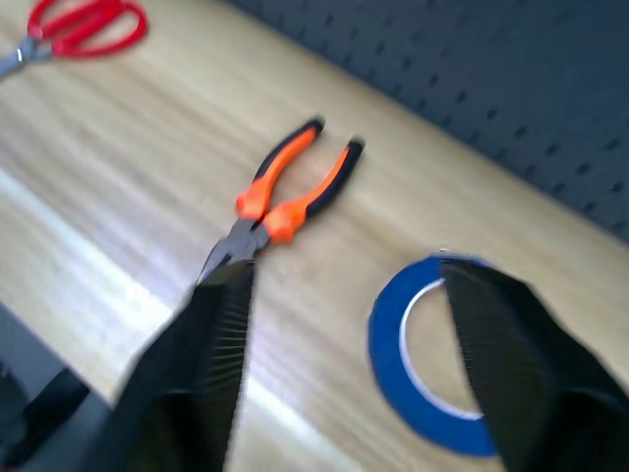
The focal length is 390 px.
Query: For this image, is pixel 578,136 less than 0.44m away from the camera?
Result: yep
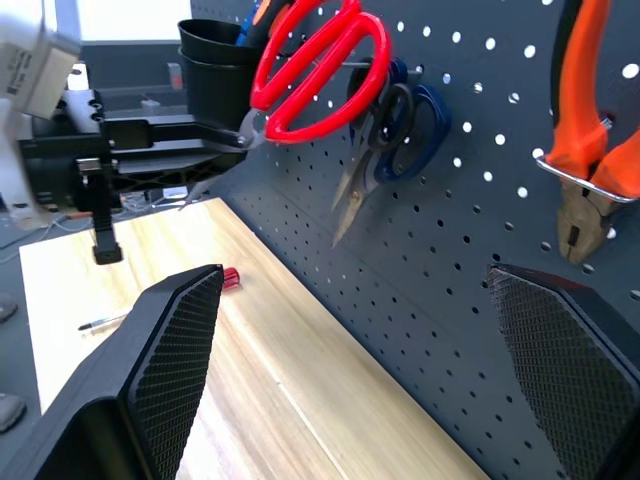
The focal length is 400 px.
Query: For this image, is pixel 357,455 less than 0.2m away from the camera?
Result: nope
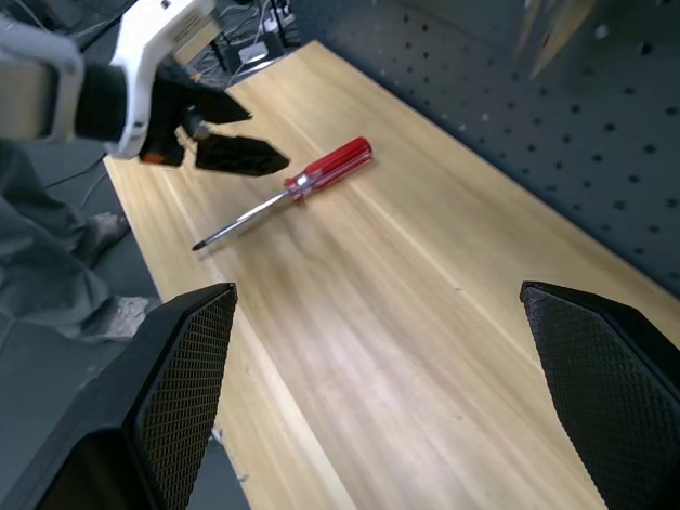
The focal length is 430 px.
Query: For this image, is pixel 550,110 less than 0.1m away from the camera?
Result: nope
